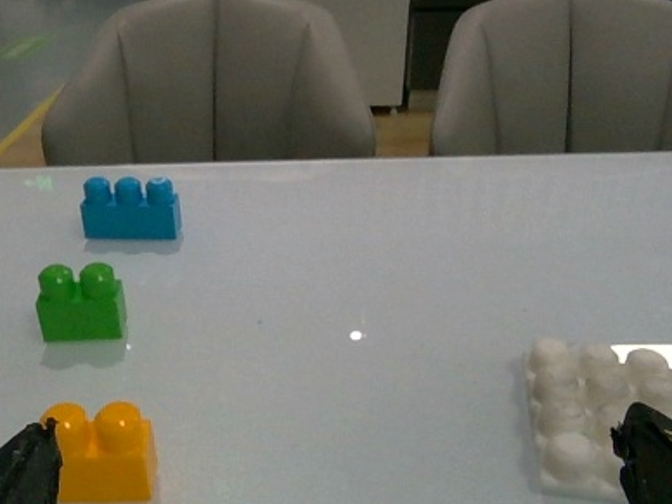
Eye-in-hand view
(1) What's the z-distance of the spot at column 655, row 447 from the camera (centimeters)?
Solution: Depth: 9.6 cm.
(2) What's the z-distance of the spot at column 61, row 252 from the camera (centimeters)?
Solution: Depth: 66.3 cm.
(3) What's the z-distance of the spot at column 662, row 442 from the camera (centimeters)?
Solution: Depth: 9.5 cm.
(4) What's the z-distance of the spot at column 161, row 37 from the camera (centimeters)?
Solution: Depth: 101.9 cm.
(5) What's the z-distance of the spot at column 610, row 141 from the camera (centimeters)?
Solution: Depth: 112.1 cm.
(6) What's the z-distance of the spot at column 177, row 465 from the camera (centimeters)?
Solution: Depth: 42.6 cm.
